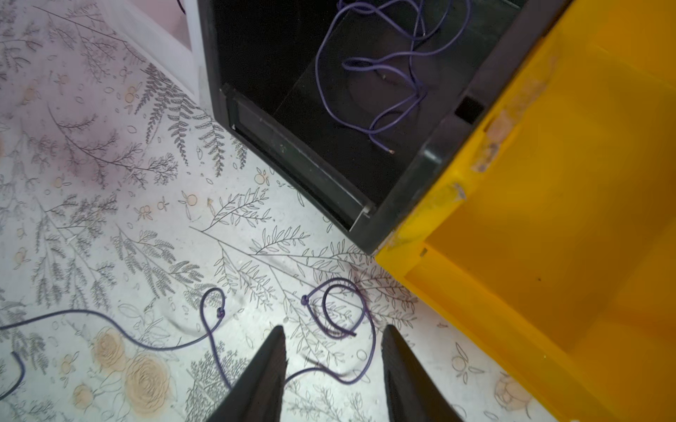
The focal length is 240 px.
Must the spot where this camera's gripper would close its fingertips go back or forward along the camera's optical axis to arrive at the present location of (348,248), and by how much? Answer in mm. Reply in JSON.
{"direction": "forward", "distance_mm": 59}

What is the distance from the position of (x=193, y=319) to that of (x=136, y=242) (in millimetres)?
74

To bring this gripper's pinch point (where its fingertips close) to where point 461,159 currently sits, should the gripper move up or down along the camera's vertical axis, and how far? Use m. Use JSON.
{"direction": "up", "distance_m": 0.064}

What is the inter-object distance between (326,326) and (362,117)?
0.130 m

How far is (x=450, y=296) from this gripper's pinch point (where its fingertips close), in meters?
0.054

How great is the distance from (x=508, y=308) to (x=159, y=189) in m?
0.232

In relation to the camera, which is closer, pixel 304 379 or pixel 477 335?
pixel 477 335

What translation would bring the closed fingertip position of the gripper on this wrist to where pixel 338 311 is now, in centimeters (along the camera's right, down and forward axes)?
(0.2, 1.2, 5.6)

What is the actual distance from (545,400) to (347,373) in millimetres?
96

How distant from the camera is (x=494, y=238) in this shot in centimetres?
13.7

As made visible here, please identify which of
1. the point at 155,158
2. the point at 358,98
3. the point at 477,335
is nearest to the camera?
the point at 477,335

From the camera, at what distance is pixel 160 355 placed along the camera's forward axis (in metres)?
0.171

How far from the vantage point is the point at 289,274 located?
160 millimetres

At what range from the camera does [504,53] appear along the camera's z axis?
7.2cm

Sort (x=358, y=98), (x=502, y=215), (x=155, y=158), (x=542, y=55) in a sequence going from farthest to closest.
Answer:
(x=155, y=158), (x=358, y=98), (x=502, y=215), (x=542, y=55)

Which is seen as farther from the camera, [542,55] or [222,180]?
[222,180]

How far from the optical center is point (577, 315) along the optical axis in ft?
0.415

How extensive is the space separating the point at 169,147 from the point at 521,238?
0.251 meters

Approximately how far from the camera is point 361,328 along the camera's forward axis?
0.486 ft

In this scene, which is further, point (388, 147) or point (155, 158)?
point (155, 158)

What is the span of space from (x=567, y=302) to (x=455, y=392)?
0.252ft

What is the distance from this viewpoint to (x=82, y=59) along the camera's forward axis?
0.215 meters

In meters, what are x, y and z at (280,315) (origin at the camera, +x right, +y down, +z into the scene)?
(-0.036, 0.068, 0.158)

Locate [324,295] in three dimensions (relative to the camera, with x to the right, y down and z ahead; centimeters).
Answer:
(-0.6, 5.4, 15.4)

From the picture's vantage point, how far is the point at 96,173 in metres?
0.198

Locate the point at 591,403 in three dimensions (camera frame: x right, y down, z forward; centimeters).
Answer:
(9.8, 7.0, 9.0)

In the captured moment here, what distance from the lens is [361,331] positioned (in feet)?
0.485
